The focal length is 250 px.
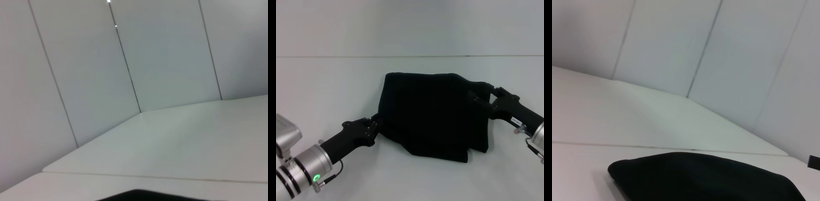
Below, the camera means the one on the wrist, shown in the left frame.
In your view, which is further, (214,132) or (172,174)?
(214,132)

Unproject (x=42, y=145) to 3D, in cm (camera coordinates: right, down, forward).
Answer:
(-30.6, 14.4, 83.0)

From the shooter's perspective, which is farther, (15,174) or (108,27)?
(108,27)

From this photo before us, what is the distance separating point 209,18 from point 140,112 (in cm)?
52.2

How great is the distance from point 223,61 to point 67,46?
58.0 centimetres

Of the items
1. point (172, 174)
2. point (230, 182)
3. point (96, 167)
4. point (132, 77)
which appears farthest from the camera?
point (132, 77)

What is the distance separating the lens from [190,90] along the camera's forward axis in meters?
1.052

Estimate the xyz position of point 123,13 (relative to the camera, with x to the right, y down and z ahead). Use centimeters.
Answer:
(-5.7, -38.2, 111.1)

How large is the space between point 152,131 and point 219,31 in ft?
1.421

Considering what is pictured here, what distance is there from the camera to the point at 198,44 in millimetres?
974

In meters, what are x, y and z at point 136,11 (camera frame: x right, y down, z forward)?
(0.001, -0.379, 1.073)

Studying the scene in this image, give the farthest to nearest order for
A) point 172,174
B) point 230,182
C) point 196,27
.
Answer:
point 196,27
point 172,174
point 230,182

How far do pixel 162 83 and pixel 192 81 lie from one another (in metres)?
0.137

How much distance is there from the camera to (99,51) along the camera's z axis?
1.053 meters

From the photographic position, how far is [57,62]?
0.901 metres

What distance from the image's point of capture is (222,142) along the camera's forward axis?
578 mm

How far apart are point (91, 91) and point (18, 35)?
0.324m

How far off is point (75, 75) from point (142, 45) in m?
0.334

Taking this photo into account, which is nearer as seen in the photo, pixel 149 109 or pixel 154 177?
pixel 154 177

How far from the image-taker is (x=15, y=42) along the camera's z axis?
2.614 ft

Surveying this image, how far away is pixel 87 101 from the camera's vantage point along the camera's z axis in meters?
0.983

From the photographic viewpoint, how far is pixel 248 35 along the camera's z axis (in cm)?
86.8

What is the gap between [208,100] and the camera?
1023mm
